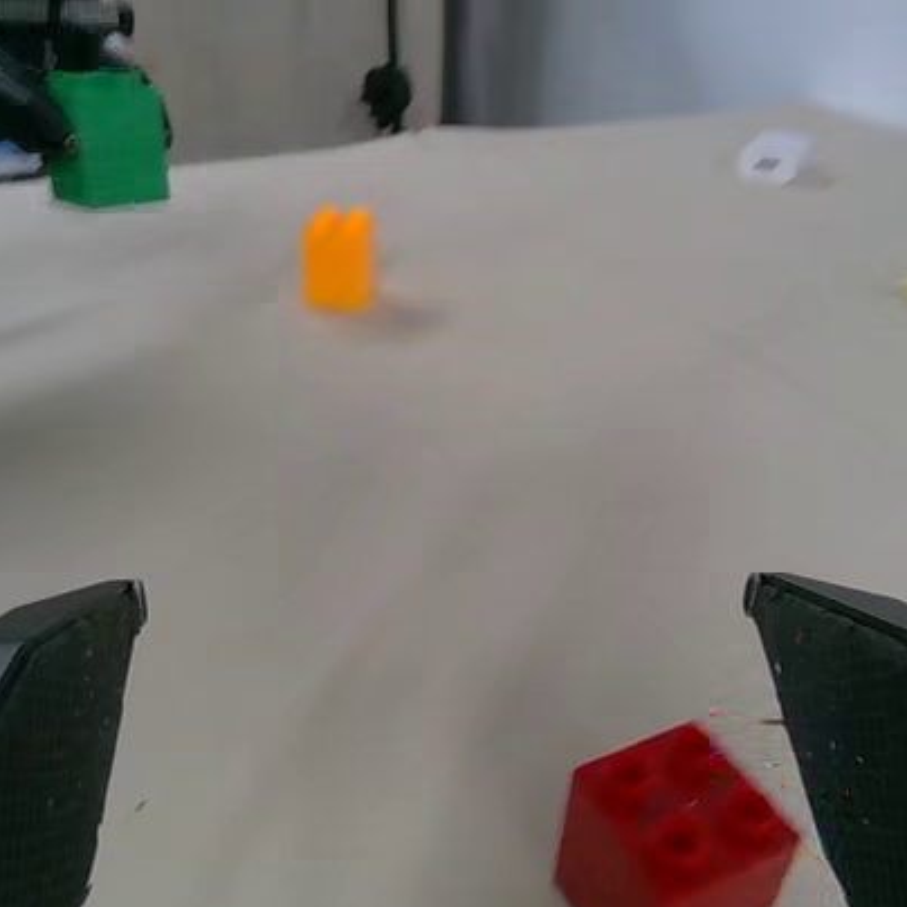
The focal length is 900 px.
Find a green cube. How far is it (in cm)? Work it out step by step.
Location: (115, 108)
Endpoints: (107, 72), (110, 205)
Apparent span = √((110 − 107)² + (205 − 72)²) = 133 px
Real span ≈ 5.0 cm
Depth = focal length × real span ÷ apparent span = 900 × 5.0 ÷ 133 = 33.8 cm
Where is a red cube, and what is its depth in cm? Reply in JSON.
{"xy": [674, 860], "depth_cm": 15.0}
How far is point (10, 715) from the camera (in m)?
0.070
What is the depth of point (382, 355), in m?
0.399
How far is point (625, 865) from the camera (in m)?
0.158
